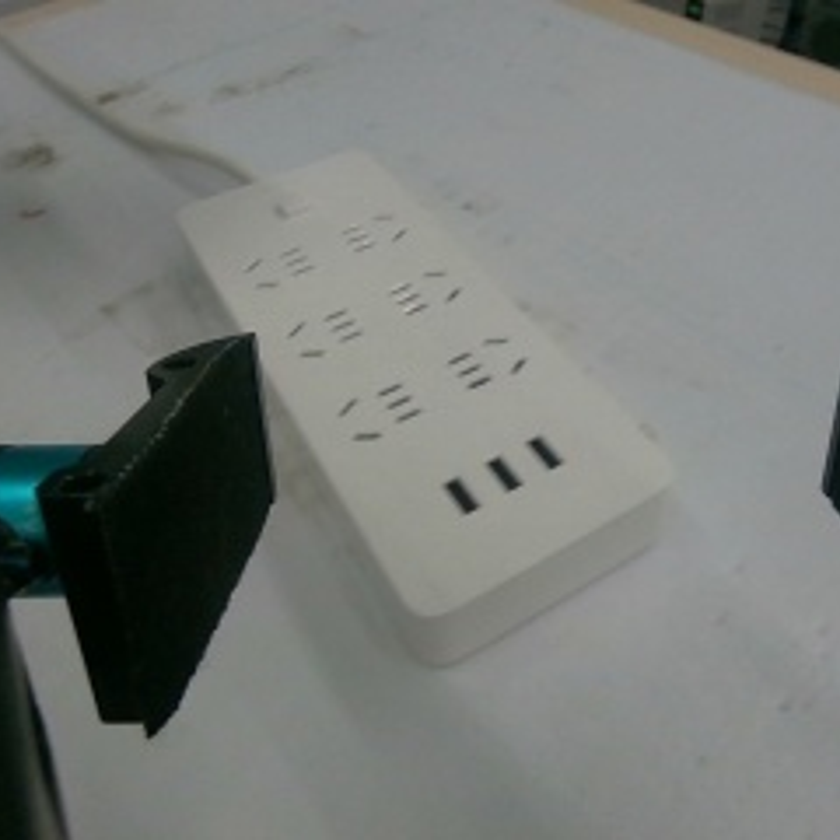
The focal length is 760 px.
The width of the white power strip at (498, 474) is eight centimetres.
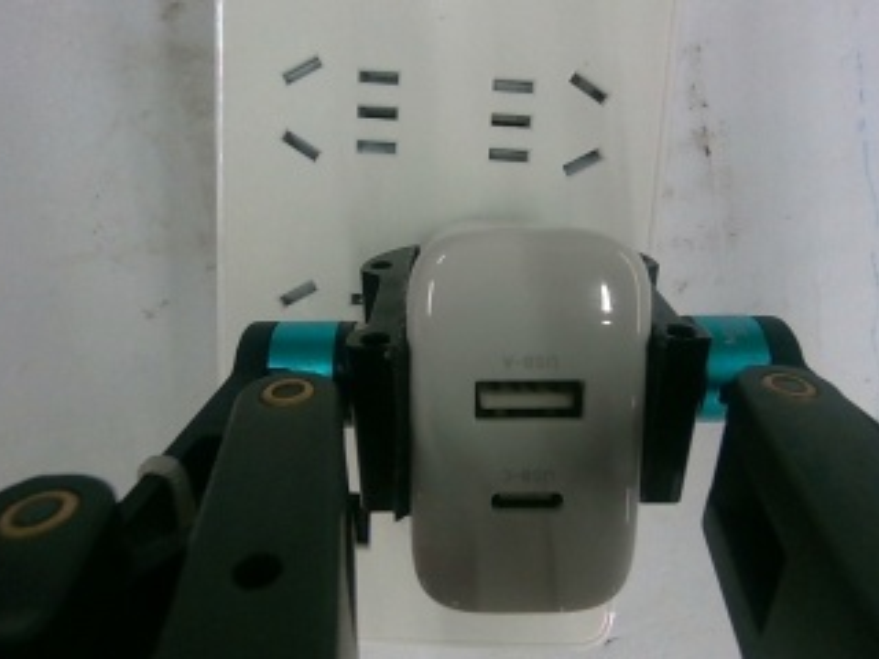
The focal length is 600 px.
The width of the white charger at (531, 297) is three centimetres.
